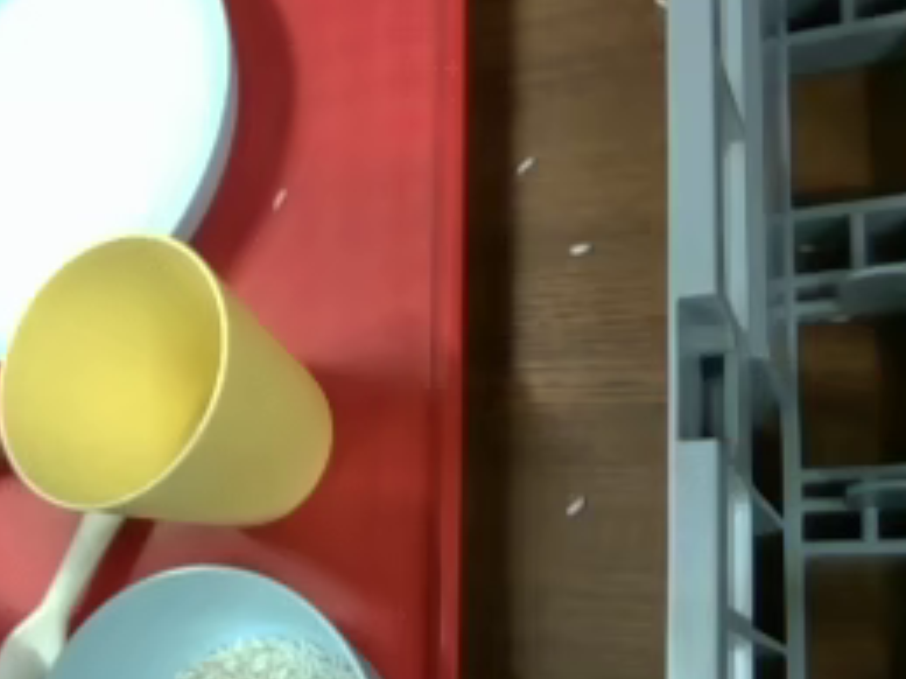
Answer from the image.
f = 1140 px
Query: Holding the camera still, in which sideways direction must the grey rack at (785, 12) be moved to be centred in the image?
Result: left
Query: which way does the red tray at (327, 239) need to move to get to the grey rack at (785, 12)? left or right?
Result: right
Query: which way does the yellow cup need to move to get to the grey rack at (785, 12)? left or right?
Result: right
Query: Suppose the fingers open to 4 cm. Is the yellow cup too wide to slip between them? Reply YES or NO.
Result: YES
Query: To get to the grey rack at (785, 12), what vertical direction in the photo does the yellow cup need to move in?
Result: up
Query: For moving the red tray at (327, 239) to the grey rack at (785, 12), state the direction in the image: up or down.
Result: up
